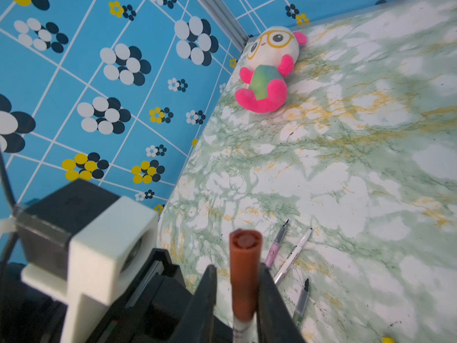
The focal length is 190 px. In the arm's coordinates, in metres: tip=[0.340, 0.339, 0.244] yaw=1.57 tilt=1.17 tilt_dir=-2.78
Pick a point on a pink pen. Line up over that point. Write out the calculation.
Pink pen: at (275, 246)
Going straight down, the gripper lands at: (232, 274)
Offset right in the image ≈ -0.094 m (measured in the arm's xy plane; from this camera angle, the point appears right of the landing spot)
Offset up in the image ≈ 0.057 m
Image right, in the arm's axes = (cos(yaw), sin(yaw)) = (cos(1.57), sin(1.57)) = (0.001, 1.000)
Image up, in the arm's axes = (-sin(yaw), cos(yaw)) = (-1.000, 0.001)
Move = offset right · image right + offset up · image up = -0.094 · (0.001, 1.000) + 0.057 · (-1.000, 0.001) = (-0.057, -0.094) m
Target = tip + move = (0.340, 0.339) + (-0.057, -0.094) = (0.283, 0.245) m
Length of the move = √((-0.057)² + (-0.094)²) = 0.110 m
Lined up before the move (within 0.02 m)? 0.110 ≥ 0.02, so no
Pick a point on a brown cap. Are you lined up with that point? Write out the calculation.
Brown cap: at (246, 240)
Going straight down, the gripper lands at: (232, 274)
Offset right in the image ≈ 0.025 m
Offset up in the image ≈ 0.007 m
Image right, in the arm's axes = (cos(yaw), sin(yaw)) = (cos(1.57), sin(1.57)) = (0.001, 1.000)
Image up, in the arm's axes = (-sin(yaw), cos(yaw)) = (-1.000, 0.001)
Move = offset right · image right + offset up · image up = 0.025 · (0.001, 1.000) + 0.007 · (-1.000, 0.001) = (-0.007, 0.025) m
Target = tip + move = (0.340, 0.339) + (-0.007, 0.025) = (0.333, 0.364) m
Length of the move = √((-0.007)² + 0.025²) = 0.026 m
Lined up (within 0.02 m)? 0.026 ≥ 0.02, so no
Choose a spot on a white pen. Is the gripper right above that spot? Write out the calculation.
White pen: at (297, 250)
Going straight down, the gripper lands at: (232, 274)
Offset right in the image ≈ -0.059 m (measured in the arm's xy plane; from this camera angle, the point appears right of the landing spot)
Offset up in the image ≈ 0.047 m
Image right, in the arm's axes = (cos(yaw), sin(yaw)) = (cos(1.57), sin(1.57)) = (0.001, 1.000)
Image up, in the arm's axes = (-sin(yaw), cos(yaw)) = (-1.000, 0.001)
Move = offset right · image right + offset up · image up = -0.059 · (0.001, 1.000) + 0.047 · (-1.000, 0.001) = (-0.047, -0.059) m
Target = tip + move = (0.340, 0.339) + (-0.047, -0.059) = (0.293, 0.280) m
Length of the move = √((-0.047)² + (-0.059)²) = 0.075 m
Lined up (within 0.02 m)? 0.075 ≥ 0.02, so no
